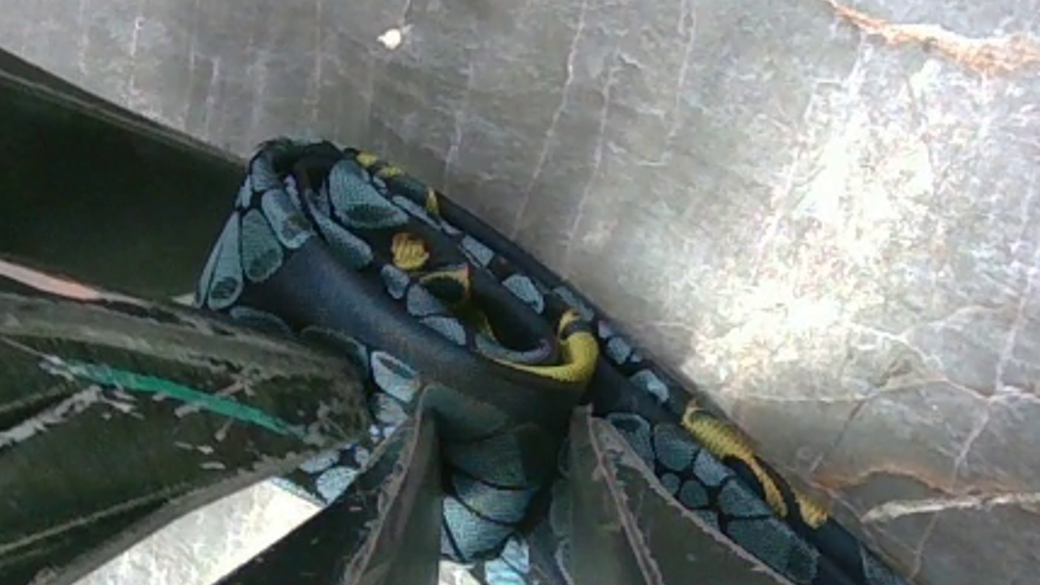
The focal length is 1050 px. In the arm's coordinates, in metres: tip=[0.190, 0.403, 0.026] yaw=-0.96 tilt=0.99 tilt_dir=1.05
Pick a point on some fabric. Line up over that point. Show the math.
Fabric: pixel (360, 268)
Going straight down, the gripper lands at: (504, 439)
Offset right in the picture ≈ -0.016 m
Offset up in the picture ≈ 0.024 m
Picture right, in the arm's axes = (cos(yaw), sin(yaw)) = (cos(-0.96), sin(-0.96)) = (0.574, -0.819)
Picture up, in the arm's axes = (-sin(yaw), cos(yaw)) = (0.819, 0.574)
Move = offset right * picture right + offset up * picture up = -0.016 * (0.574, -0.819) + 0.024 * (0.819, 0.574) = (0.010, 0.027) m
Goal = tip + move = (0.190, 0.403) + (0.010, 0.027) = (0.200, 0.430) m
Length of the move = sqrt(0.010^2 + 0.027^2) = 0.029 m
Already lined up (within 0.02 m)? 0.029 >= 0.02, so no
